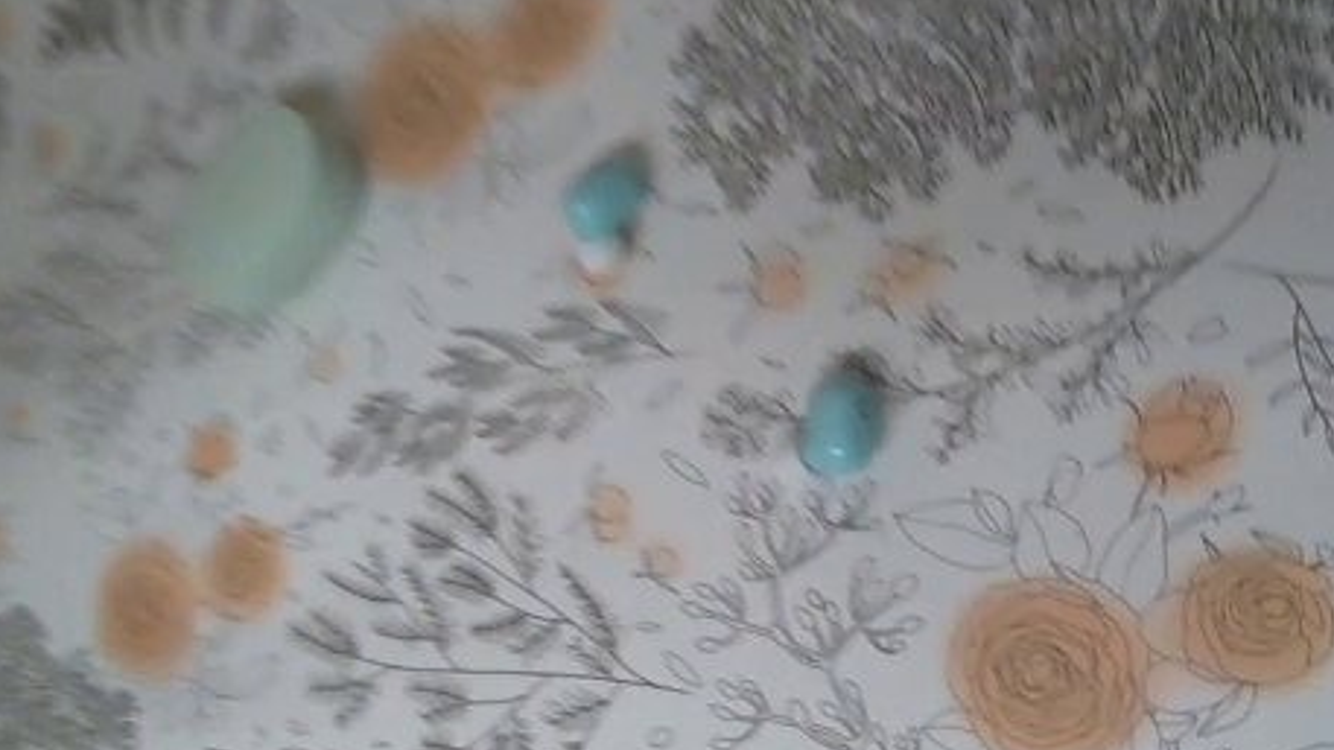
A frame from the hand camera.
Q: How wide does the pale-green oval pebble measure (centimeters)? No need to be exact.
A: roughly 4 centimeters
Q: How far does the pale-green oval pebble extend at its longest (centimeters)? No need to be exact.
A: About 7 centimeters.
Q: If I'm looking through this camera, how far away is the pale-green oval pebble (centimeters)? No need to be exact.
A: Somewhere near 30 centimeters.
